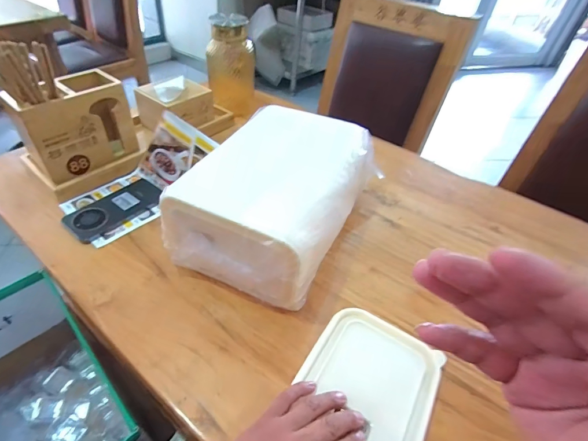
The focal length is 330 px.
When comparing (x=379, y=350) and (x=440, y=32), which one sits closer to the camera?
(x=379, y=350)

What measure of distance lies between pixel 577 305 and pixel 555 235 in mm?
687

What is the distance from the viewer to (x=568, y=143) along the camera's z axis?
3.393 ft

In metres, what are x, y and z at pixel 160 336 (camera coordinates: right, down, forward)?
(-0.168, 0.144, 0.402)

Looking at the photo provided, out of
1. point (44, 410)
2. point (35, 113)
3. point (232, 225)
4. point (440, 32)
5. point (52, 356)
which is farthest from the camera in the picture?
point (440, 32)

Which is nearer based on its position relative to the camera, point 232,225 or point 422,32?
point 232,225

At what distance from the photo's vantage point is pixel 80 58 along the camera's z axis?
1.699 metres

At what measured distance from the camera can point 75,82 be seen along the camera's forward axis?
1.882 ft

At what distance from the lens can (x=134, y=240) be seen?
512 millimetres

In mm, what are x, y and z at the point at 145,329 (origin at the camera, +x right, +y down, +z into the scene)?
(-188, 137, 406)

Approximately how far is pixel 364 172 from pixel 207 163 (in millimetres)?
278

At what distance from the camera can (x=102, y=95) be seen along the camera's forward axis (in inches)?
21.29

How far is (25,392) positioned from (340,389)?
55.4 cm

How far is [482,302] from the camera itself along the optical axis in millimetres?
167

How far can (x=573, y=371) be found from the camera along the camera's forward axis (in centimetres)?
15.7

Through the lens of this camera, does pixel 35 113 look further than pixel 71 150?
No

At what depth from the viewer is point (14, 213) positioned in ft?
1.682

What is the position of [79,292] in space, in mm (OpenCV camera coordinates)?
(-292, 98, 430)

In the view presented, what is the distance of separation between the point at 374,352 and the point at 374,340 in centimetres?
1.6

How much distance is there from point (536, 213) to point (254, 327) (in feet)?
2.098

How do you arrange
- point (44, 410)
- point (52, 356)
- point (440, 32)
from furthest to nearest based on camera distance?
1. point (440, 32)
2. point (52, 356)
3. point (44, 410)

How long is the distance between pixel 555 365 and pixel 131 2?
7.537 ft

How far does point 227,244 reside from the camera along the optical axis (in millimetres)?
404
